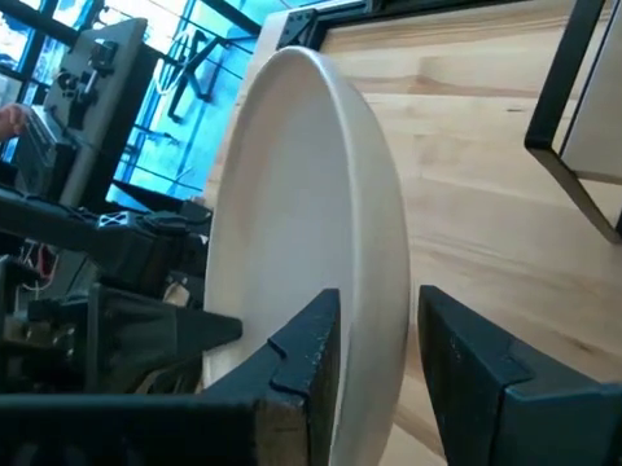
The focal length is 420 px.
Q1. Please identify which of the spot at (445,329) and the spot at (79,319) is nearest the camera.
A: the spot at (445,329) B: the spot at (79,319)
A1. A

Q2. For this image, determine the depth of the spot at (35,206).
A: 76.1 centimeters B: 45.7 centimeters C: 27.5 centimeters
A2. B

Q3. What's the distance to the spot at (478,87) from the camera position?
A: 27.6 centimeters B: 39.3 centimeters C: 56.1 centimeters
A3. B

Q4. Please report the distance between the lens and the spot at (239,48).
A: 165.6 centimeters B: 55.3 centimeters C: 95.7 centimeters D: 286.6 centimeters
A4. D

